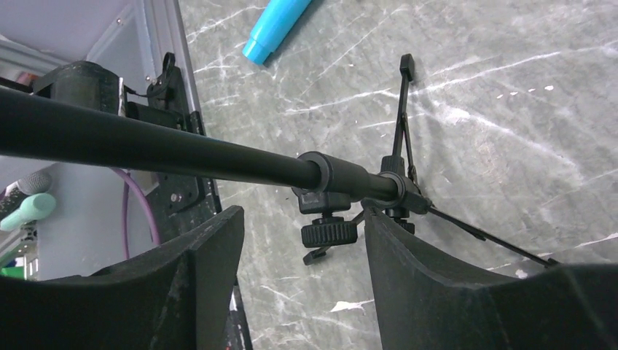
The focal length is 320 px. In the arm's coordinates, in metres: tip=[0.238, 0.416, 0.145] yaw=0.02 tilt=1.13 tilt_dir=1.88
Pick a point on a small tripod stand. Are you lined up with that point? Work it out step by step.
Small tripod stand: at (323, 202)
Spot straight below the gripper: (393, 220)
Gap right in the picture ≈ 0.021 m (measured parallel to the ground, though from here the point appears left of the landing spot)
Gap up in the picture ≈ 0.003 m
Picture right, in the arm's axes = (cos(yaw), sin(yaw)) = (cos(0.02), sin(0.02)) = (1.000, 0.020)
Picture up, in the arm's axes = (-sin(yaw), cos(yaw)) = (-0.020, 1.000)
Move = gap right × picture right + gap up × picture up = 0.021 × (1.000, 0.020) + 0.003 × (-0.020, 1.000) = (0.021, 0.003) m
Target = tip + move = (0.238, 0.416) + (0.021, 0.003) = (0.259, 0.419) m
Distance to move = √(0.021² + 0.003²) = 0.021 m
Lined up (within 0.02 m)? 0.021 ≥ 0.02, so no
